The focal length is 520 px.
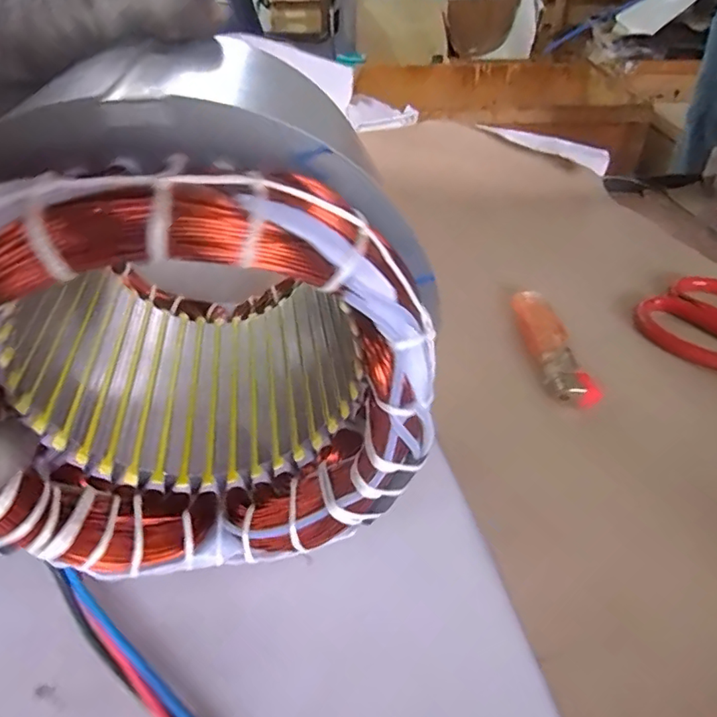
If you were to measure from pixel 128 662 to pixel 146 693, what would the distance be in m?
0.011

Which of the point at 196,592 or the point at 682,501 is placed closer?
the point at 196,592

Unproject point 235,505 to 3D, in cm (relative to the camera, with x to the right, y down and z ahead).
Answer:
(-4.5, 5.4, 19.2)

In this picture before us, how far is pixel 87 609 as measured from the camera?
16.8 cm

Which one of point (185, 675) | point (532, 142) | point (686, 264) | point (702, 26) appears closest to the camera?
point (185, 675)

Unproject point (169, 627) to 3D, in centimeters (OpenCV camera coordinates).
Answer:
(-6.3, 9.0, 17.6)

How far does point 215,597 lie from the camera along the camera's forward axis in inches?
7.38

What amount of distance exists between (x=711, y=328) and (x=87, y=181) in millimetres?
325

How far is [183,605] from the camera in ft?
0.599

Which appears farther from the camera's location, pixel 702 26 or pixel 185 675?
pixel 702 26

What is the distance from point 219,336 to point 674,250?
0.332 m

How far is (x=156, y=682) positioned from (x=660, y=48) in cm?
205.1

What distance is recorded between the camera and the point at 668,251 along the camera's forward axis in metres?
0.384

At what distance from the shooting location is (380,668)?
0.575ft

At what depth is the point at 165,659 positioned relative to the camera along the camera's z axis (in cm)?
16.8

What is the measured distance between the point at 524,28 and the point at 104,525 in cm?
244.4

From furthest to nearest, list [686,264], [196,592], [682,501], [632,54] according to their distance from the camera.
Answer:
1. [632,54]
2. [686,264]
3. [682,501]
4. [196,592]

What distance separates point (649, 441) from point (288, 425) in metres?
0.168

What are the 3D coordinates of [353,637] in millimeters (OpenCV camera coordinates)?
(-2, 97, 182)

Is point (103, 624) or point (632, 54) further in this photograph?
point (632, 54)

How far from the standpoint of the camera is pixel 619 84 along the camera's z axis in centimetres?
153.2

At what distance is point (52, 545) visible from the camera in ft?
0.522

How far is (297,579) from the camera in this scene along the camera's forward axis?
19.6cm
